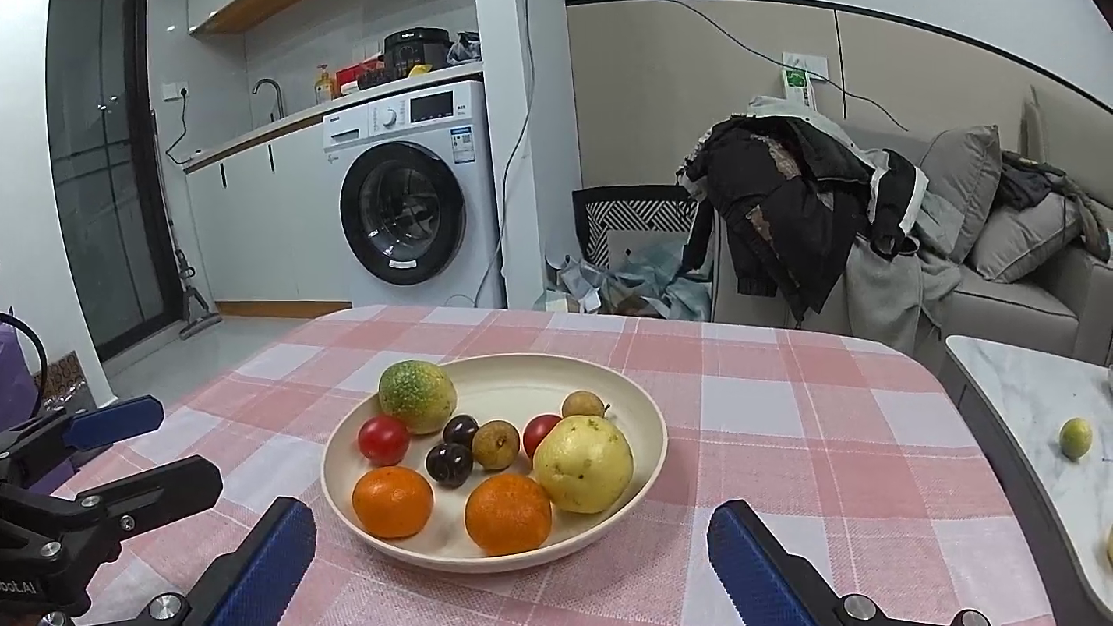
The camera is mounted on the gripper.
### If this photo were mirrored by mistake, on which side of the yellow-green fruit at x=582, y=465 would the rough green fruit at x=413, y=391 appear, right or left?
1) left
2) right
2

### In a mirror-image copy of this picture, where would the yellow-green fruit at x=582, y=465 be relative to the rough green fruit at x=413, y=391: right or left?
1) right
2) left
2

